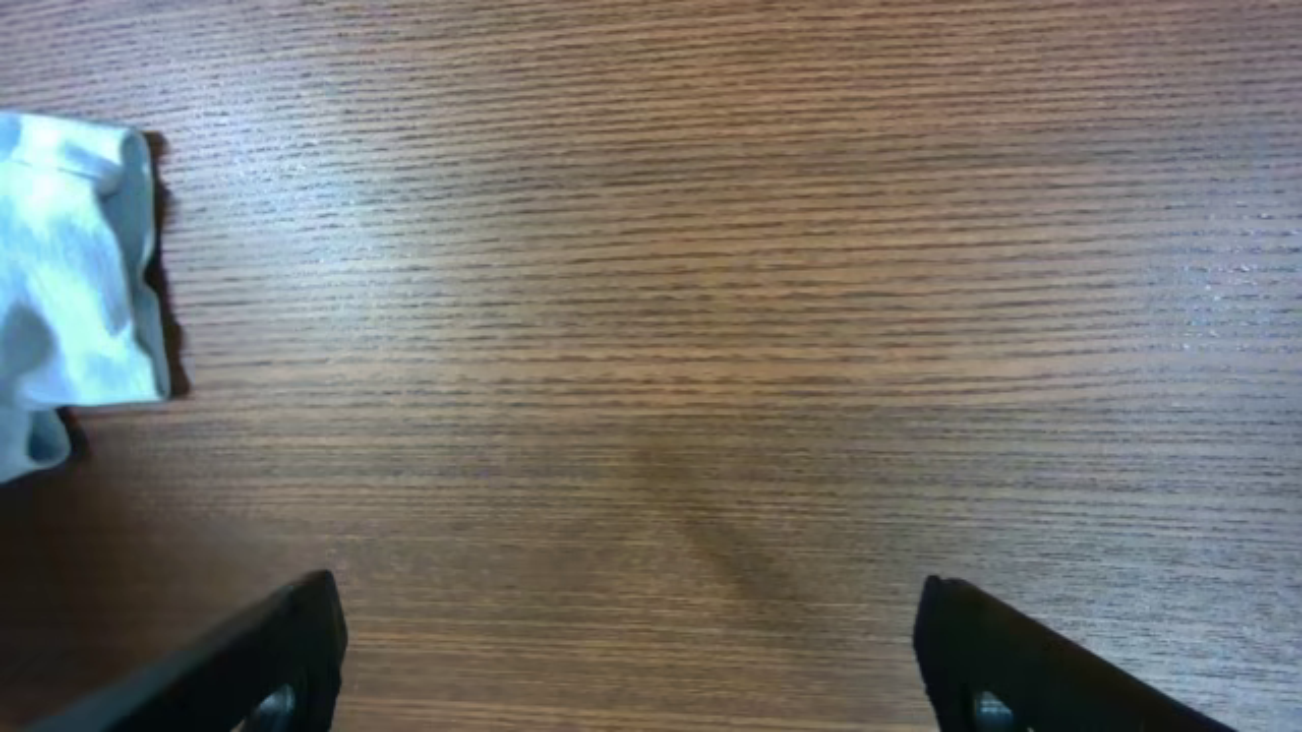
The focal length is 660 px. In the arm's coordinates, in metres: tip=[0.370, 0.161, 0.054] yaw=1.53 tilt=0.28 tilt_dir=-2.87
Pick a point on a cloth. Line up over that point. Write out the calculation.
Cloth: at (84, 356)
Where the gripper would land: (669, 464)
Error right in the image ~ -0.152 m
Error up in the image ~ 0.023 m
Image right, in the arm's axes = (cos(yaw), sin(yaw)) = (cos(1.53), sin(1.53)) = (0.041, 0.999)
Image up, in the arm's axes = (-sin(yaw), cos(yaw)) = (-0.999, 0.041)
Move = error right * image right + error up * image up = -0.152 * (0.041, 0.999) + 0.023 * (-0.999, 0.041) = (-0.029, -0.151) m
Goal = tip + move = (0.370, 0.161) + (-0.029, -0.151) = (0.341, 0.010) m
Length of the move = sqrt((-0.029)**2 + (-0.151)**2) = 0.154 m
Lined up before the move (within 0.02 m)? 0.154 >= 0.02, so no
